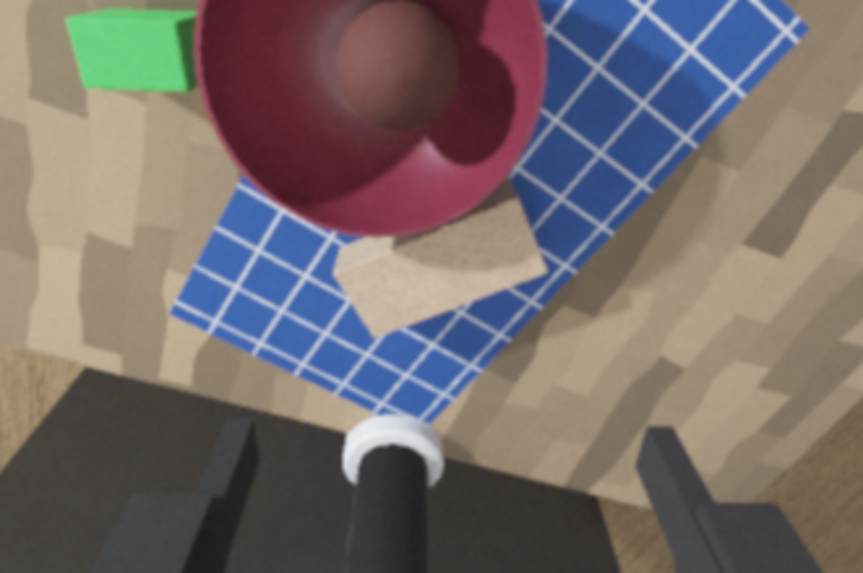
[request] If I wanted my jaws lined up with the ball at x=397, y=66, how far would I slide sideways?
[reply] 1.9 centimetres to the left, more or less.
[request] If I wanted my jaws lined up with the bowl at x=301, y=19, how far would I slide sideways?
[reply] 7.7 centimetres to the left, more or less.
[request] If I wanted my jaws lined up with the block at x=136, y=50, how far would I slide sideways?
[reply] 15.7 centimetres to the left, more or less.
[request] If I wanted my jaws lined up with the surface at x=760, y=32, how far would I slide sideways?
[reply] 19.5 centimetres to the right, more or less.
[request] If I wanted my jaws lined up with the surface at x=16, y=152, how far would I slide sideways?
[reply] 27.9 centimetres to the left, more or less.
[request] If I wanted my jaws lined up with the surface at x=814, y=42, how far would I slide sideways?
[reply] 23.0 centimetres to the right, more or less.
